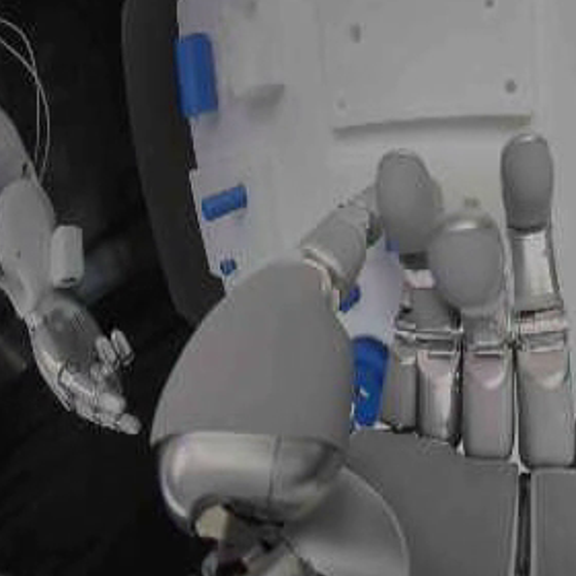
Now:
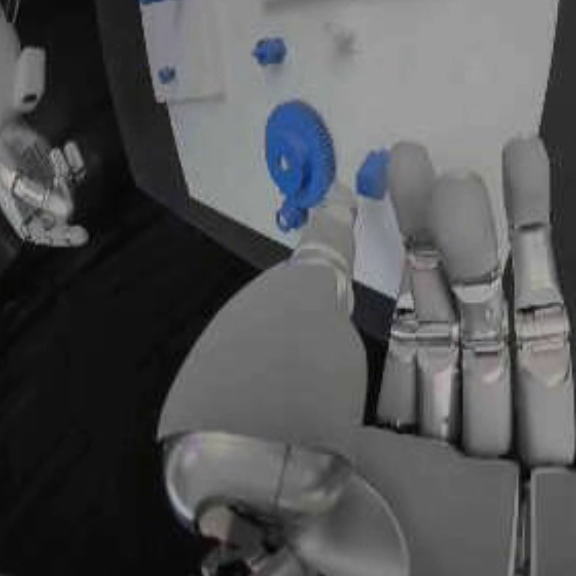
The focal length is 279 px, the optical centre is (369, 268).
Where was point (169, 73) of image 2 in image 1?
[231, 265]
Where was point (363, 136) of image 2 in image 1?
hidden
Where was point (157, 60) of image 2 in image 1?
[211, 241]
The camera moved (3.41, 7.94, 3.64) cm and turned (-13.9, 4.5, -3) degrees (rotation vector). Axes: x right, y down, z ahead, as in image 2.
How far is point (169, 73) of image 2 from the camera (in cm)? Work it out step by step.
Match in image 1: (231, 265)
Lens distortion: too large to triangulate
Estimated depth ≈ 20.0 cm
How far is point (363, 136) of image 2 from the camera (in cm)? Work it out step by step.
Match in image 1: hidden, so can't triangulate
Estimated depth ≈ 15.8 cm
